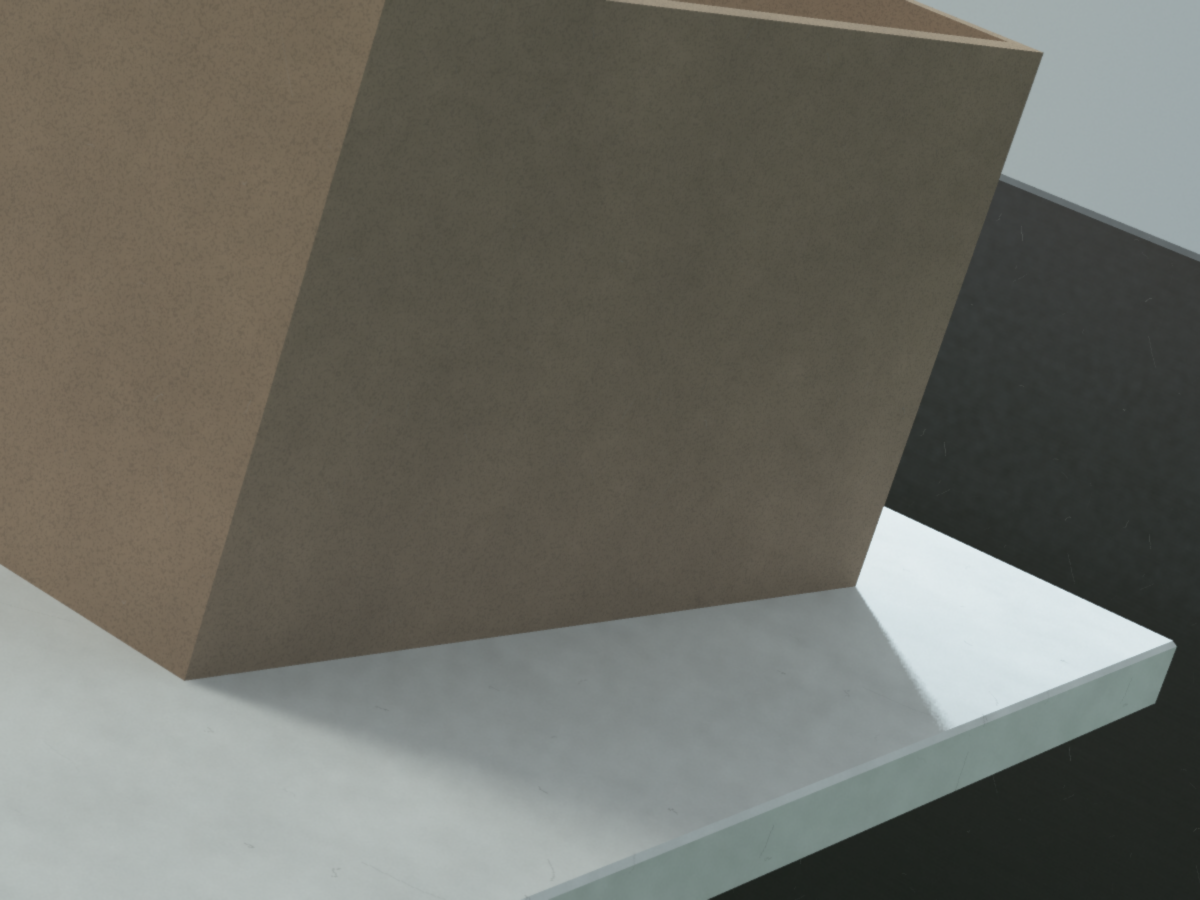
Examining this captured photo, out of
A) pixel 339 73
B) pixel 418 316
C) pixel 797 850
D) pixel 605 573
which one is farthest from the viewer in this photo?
pixel 605 573

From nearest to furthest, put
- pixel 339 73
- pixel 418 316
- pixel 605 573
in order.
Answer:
1. pixel 339 73
2. pixel 418 316
3. pixel 605 573

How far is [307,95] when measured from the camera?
93.7 centimetres

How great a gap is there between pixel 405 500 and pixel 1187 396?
0.645 metres

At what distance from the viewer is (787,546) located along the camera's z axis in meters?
1.226

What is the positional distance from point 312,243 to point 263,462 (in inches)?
2.72

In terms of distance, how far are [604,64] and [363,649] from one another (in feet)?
0.656

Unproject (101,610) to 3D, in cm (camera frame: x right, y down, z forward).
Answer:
(-15.1, 4.9, 99.4)

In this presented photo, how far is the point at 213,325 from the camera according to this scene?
0.962 metres

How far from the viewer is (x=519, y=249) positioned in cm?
101.7

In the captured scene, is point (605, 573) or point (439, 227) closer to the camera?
point (439, 227)

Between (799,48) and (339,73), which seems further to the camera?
(799,48)

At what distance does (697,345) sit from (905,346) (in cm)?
14.0

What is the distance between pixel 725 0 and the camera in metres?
1.295

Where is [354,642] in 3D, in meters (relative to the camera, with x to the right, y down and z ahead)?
(-0.078, 0.061, 1.035)

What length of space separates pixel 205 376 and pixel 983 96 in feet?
1.200

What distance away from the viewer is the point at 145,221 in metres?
0.977

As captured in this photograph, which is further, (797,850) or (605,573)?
(605,573)

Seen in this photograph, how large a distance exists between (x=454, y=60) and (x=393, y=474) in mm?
137

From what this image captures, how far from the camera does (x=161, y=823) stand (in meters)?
0.875

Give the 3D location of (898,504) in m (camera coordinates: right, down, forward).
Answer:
(0.150, 0.027, 1.650)

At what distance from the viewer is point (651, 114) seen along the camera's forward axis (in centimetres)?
104.2

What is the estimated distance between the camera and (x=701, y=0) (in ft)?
4.269
